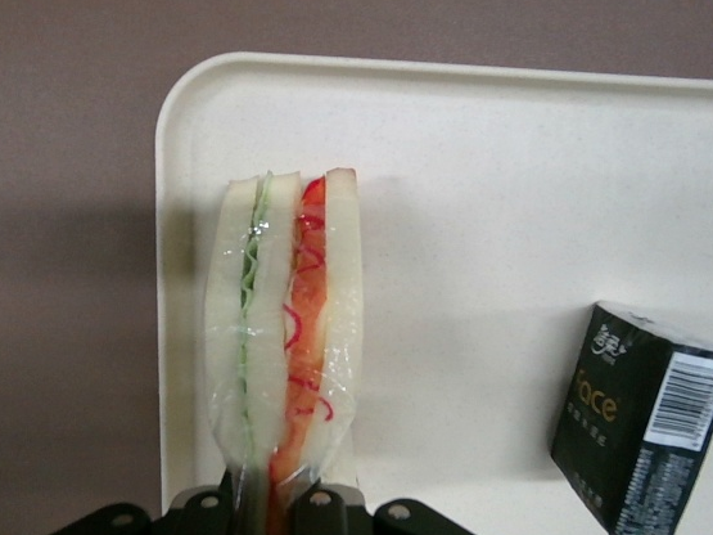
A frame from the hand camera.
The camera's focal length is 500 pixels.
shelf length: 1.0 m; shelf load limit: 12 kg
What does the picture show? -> A gripper is at a wrapped sandwich on an off-white tray, with a black box at the right.
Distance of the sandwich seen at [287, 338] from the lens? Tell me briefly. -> Estimated at 13.0 centimeters.
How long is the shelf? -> It is 1.0 m long.
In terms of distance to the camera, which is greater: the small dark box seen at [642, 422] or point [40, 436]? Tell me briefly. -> Point [40, 436] is further.
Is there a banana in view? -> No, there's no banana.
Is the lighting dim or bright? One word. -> Dim
